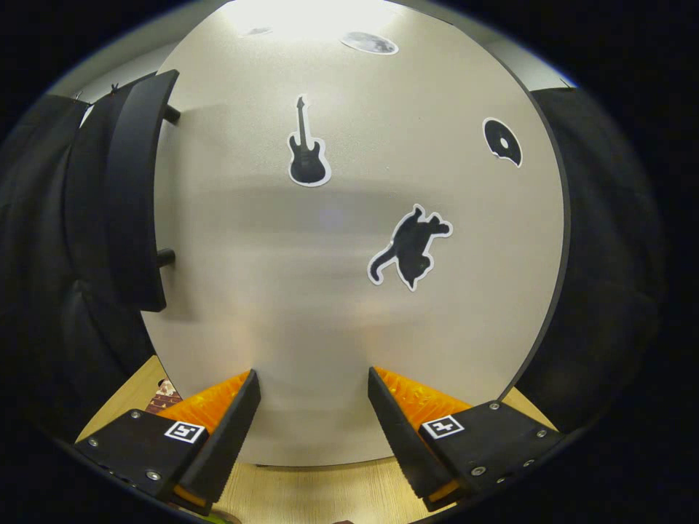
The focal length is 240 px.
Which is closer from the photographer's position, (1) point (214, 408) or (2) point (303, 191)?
(1) point (214, 408)

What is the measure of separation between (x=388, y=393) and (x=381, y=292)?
0.069 metres

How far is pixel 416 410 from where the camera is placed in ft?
0.297

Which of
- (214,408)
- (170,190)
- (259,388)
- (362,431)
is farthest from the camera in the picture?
(362,431)

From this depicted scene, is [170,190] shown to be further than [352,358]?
No

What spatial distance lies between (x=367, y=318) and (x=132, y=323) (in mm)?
1039

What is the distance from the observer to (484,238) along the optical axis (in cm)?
15.1

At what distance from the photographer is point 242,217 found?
0.117 m

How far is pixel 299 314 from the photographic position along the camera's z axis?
134 millimetres

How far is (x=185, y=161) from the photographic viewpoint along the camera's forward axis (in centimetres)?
10.3

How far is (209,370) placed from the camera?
0.427 ft

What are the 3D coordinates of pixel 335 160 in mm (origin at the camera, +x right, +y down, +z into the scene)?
(-6, -66, 121)

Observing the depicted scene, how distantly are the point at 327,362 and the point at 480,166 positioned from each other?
195 millimetres

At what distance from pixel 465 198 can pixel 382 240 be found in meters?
0.072

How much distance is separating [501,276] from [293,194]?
170 millimetres

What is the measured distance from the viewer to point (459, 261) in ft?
0.489

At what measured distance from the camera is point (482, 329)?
0.546 feet

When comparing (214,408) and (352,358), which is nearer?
(214,408)

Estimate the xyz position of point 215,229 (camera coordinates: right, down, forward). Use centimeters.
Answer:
(-7.5, -2.2, 11.6)

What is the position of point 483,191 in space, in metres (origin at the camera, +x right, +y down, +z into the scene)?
(0.102, -0.059, 0.146)

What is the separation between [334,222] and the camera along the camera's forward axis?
0.128m

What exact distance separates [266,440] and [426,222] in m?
0.260

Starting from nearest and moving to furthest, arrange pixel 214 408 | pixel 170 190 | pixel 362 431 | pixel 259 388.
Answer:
pixel 214 408
pixel 170 190
pixel 259 388
pixel 362 431
